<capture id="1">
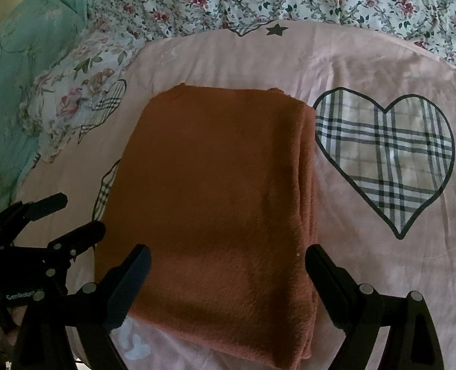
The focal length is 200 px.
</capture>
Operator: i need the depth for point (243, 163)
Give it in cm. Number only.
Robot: 18.8
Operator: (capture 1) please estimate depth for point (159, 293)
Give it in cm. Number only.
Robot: 15.4
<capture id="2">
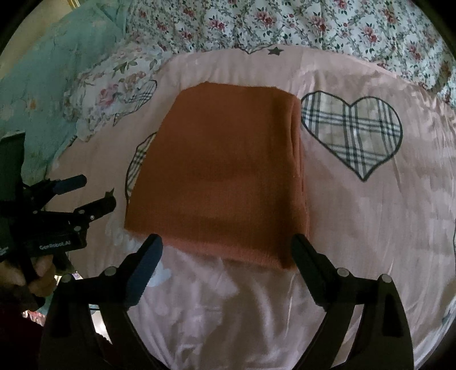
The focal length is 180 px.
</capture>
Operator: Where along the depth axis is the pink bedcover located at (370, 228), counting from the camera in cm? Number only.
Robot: 13.9
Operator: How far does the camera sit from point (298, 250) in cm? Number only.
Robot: 9.8
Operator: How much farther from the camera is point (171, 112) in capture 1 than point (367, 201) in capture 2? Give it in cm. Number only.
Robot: 9.5
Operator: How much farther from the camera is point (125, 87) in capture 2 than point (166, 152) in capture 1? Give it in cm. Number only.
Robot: 25.3
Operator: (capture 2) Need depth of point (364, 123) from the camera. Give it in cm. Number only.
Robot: 21.1
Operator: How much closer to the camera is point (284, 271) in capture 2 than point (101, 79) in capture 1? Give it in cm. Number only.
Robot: 28.0
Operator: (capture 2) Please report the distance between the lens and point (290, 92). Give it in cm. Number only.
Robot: 28.5
